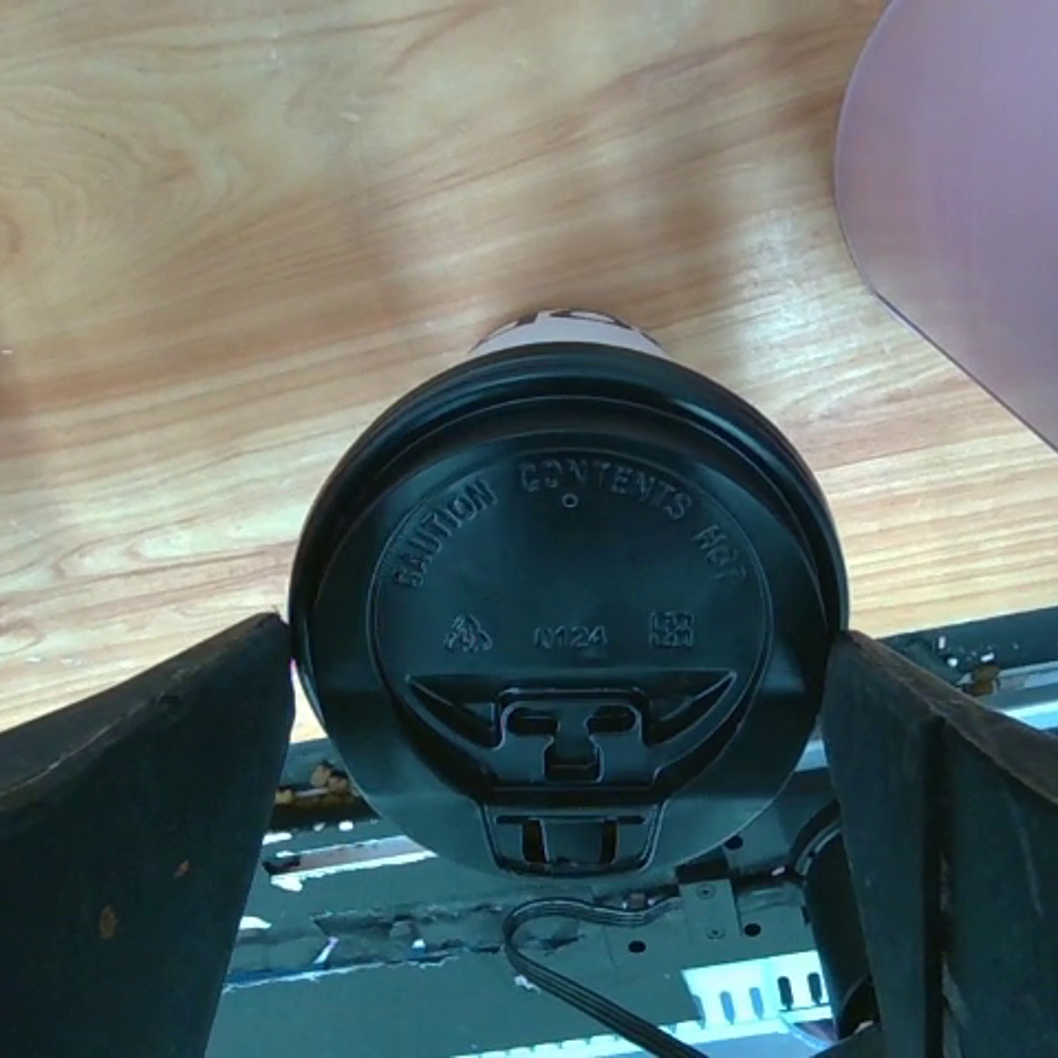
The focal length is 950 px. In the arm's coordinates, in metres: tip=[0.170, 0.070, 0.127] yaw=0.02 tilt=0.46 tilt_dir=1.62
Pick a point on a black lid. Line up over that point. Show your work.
Black lid: pixel (571, 594)
Where the gripper would land: (554, 638)
Gap right in the image ≈ 0.003 m
Gap up in the image ≈ 0.010 m
Image right, in the arm's axes = (cos(yaw), sin(yaw)) = (cos(0.02), sin(0.02)) = (1.000, 0.020)
Image up, in the arm's axes = (-sin(yaw), cos(yaw)) = (-0.020, 1.000)
Move = gap right · image right + gap up · image up = 0.003 · (1.000, 0.020) + 0.010 · (-0.020, 1.000) = (0.003, 0.010) m
Target = tip + move = (0.170, 0.070) + (0.003, 0.010) = (0.173, 0.080) m
Length of the move = √(0.003² + 0.010²) = 0.010 m
Lined up to begin with (within 0.02 m)? 0.010 < 0.02, so yes
